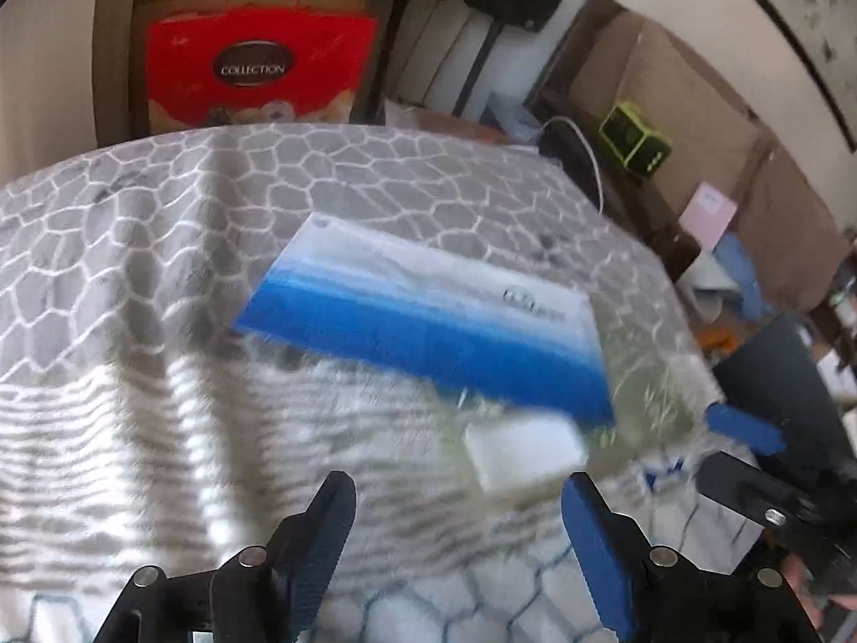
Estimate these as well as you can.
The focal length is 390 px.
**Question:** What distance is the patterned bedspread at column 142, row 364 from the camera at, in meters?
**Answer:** It's roughly 0.119 meters from the lens.

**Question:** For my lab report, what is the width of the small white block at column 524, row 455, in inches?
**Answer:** It measures about 1.3 inches.

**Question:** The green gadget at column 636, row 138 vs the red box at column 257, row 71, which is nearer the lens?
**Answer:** The red box is in front.

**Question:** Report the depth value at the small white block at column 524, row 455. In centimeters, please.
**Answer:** Approximately 16.3 centimeters.

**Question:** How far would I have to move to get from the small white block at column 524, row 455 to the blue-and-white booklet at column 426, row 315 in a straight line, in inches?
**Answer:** Close to 3.0 inches.

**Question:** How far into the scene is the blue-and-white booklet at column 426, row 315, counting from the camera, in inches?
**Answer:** The camera is 7.0 inches from the blue-and-white booklet at column 426, row 315.

